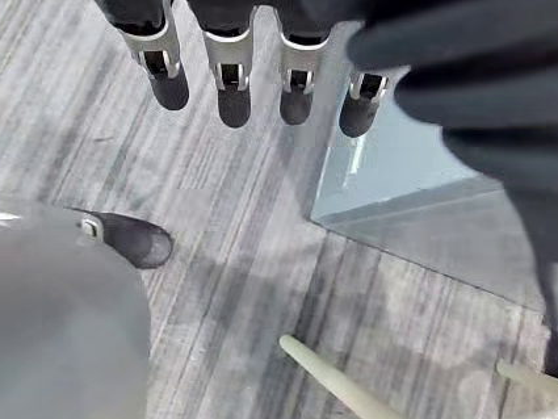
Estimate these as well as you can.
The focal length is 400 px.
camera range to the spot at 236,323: 58.8cm
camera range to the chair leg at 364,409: 39.1cm
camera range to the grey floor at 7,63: 55.1cm
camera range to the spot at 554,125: 4.7cm
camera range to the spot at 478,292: 66.9cm
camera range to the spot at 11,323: 11.1cm
